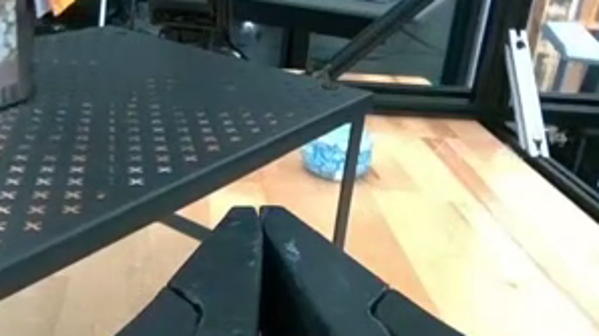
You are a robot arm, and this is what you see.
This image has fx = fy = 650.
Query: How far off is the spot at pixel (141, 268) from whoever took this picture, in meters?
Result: 0.426 meters
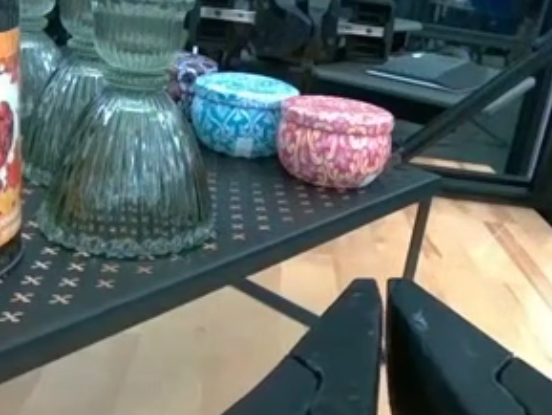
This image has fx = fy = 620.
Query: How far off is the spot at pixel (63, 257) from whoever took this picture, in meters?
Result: 0.221 meters
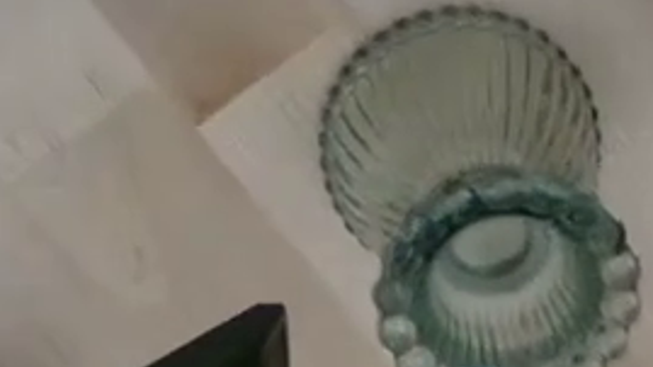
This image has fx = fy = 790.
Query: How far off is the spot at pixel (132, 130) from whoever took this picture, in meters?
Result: 0.202 meters
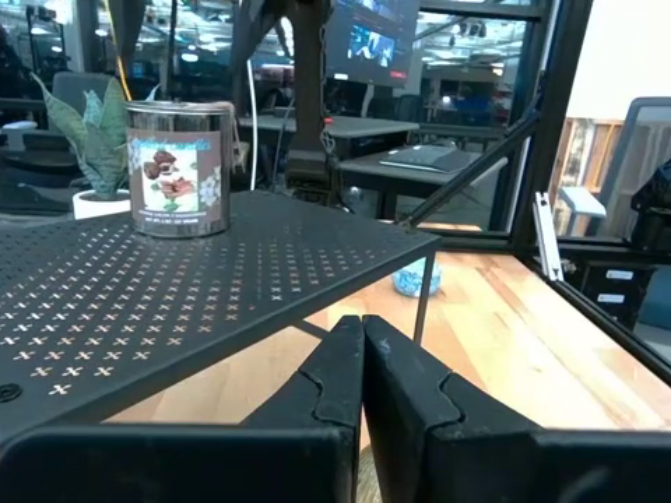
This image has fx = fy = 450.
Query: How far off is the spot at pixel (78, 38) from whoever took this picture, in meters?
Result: 2.837 meters
